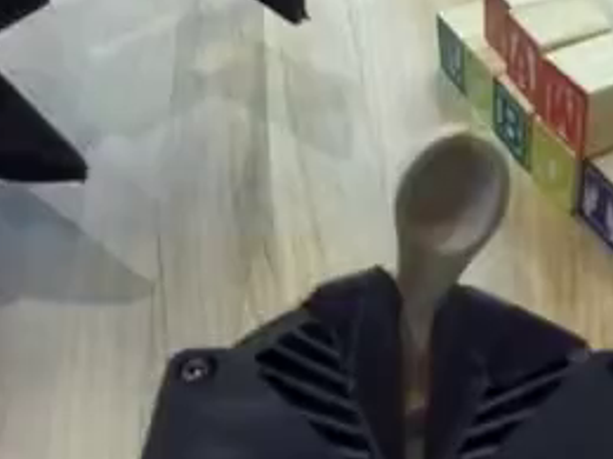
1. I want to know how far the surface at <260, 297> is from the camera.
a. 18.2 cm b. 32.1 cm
b
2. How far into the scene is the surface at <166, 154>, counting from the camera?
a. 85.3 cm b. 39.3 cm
b
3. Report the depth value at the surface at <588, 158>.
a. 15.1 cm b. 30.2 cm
b
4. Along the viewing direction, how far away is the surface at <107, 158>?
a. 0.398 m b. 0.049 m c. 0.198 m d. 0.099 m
a
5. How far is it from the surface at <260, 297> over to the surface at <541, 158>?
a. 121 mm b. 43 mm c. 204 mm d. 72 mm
a
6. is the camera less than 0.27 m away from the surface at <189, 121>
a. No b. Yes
a
